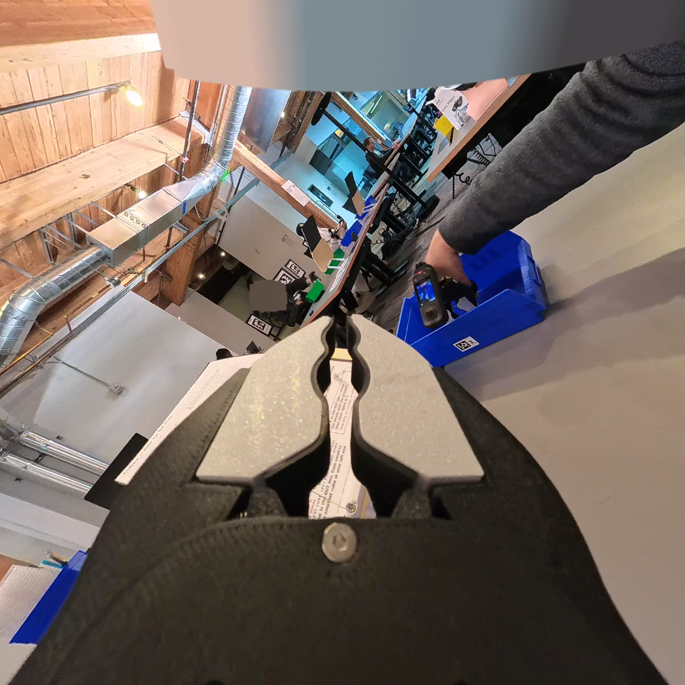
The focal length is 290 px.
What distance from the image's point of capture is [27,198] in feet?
8.16

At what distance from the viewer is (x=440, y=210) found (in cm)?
371.2

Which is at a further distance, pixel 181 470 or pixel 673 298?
pixel 673 298

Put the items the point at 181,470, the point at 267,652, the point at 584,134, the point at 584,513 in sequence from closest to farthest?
the point at 267,652 < the point at 181,470 < the point at 584,513 < the point at 584,134

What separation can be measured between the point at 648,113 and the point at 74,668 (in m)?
0.54

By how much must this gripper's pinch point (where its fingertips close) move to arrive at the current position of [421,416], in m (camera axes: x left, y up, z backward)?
(-0.021, -0.030, 0.066)

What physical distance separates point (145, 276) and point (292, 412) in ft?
17.88

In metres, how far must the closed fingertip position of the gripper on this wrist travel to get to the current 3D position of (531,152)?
0.43

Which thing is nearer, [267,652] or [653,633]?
[267,652]

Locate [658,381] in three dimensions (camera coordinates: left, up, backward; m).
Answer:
(-0.353, -0.044, -0.322)

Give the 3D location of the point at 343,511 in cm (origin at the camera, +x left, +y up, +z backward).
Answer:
(-0.2, -21.0, -35.8)

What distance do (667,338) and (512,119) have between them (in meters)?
1.69

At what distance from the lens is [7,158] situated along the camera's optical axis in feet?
7.74

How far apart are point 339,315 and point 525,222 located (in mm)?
2271

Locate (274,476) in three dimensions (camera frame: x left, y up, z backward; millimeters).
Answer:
(15, -30, -64)

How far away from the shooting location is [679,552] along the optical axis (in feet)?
0.80

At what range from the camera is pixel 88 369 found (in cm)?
375.3

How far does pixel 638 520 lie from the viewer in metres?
0.27

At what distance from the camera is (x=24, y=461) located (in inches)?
117.78

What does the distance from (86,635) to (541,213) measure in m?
0.88

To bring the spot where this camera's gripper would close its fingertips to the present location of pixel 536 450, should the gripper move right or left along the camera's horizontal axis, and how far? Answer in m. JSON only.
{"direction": "right", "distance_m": 0.261}

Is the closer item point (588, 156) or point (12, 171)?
point (588, 156)

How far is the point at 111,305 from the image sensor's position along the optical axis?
4.06 metres

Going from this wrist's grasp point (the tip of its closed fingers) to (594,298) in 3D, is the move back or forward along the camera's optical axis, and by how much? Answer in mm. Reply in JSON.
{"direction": "forward", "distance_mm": 296}

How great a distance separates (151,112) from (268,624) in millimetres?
4956

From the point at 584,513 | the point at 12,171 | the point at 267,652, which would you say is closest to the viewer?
the point at 267,652

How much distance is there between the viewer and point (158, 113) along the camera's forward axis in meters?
3.54
